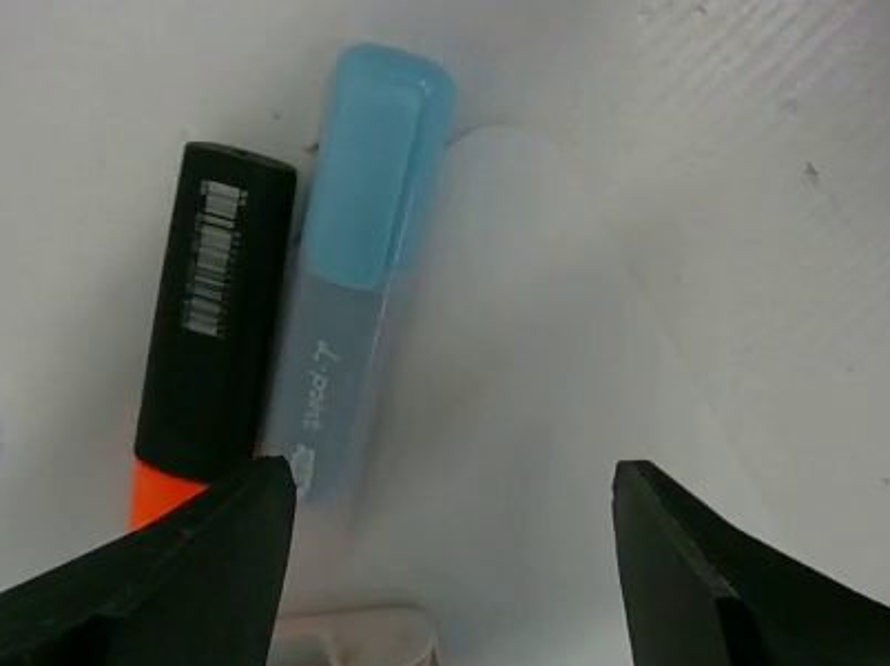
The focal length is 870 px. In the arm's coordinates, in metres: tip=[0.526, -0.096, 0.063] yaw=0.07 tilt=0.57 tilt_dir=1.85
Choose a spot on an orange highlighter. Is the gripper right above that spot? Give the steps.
Orange highlighter: at (229, 233)
Spot straight below the gripper: (487, 387)
Error right in the image: about -0.051 m
Error up in the image: about 0.037 m
Image right, in the arm's axes = (cos(yaw), sin(yaw)) = (cos(0.07), sin(0.07)) = (0.998, 0.070)
Image up, in the arm's axes = (-sin(yaw), cos(yaw)) = (-0.070, 0.998)
Move = error right * image right + error up * image up = -0.051 * (0.998, 0.070) + 0.037 * (-0.070, 0.998) = (-0.053, 0.033) m
Goal = tip + move = (0.526, -0.096) + (-0.053, 0.033) = (0.473, -0.063) m
Length of the move = sqrt((-0.053)^2 + 0.033^2) = 0.062 m
Lined up (within 0.02 m)? 0.062 >= 0.02, so no
